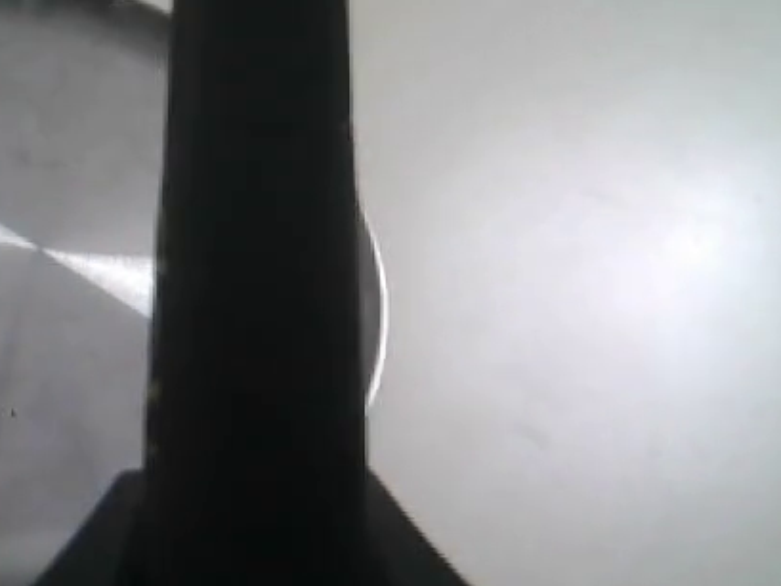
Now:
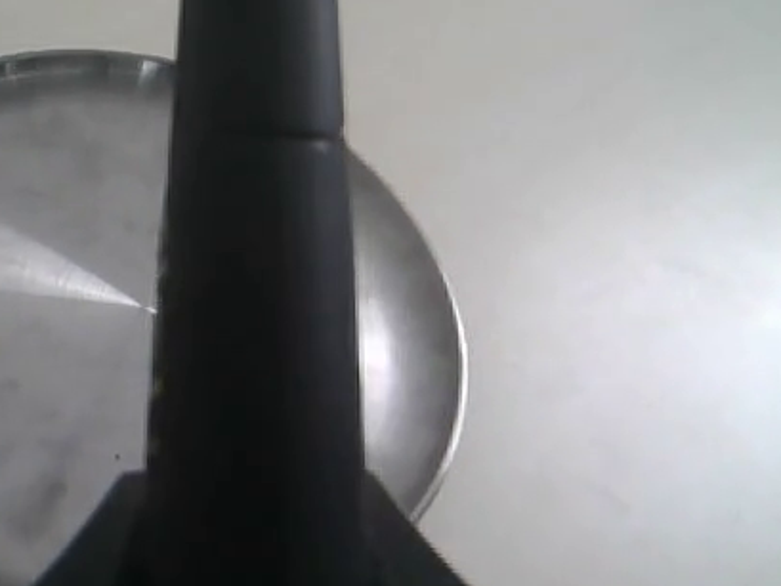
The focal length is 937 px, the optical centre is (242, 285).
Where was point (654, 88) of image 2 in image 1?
[565, 17]
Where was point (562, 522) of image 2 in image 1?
[485, 461]
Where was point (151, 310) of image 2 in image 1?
[51, 254]
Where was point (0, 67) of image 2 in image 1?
out of view
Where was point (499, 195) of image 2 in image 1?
[415, 126]
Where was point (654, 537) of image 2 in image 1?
[575, 473]
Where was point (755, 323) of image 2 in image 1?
[666, 254]
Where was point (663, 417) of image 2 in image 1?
[581, 350]
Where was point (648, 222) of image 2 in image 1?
[562, 153]
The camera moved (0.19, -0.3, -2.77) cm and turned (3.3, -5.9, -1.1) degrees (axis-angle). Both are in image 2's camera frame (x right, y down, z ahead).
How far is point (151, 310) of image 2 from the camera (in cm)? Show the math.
In image 1: (51, 254)
Lens distortion: small
Without the rotation = (51, 254) rotated by (-3.3, 5.9, 1.1) degrees = (150, 305)
Shift in y = 305 − 310 = -5 px, too small to triangulate
Estimated depth ≈ 37.2 cm
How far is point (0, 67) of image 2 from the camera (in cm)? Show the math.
In image 1: out of view, so can't triangulate
Estimated depth ≈ 41.5 cm
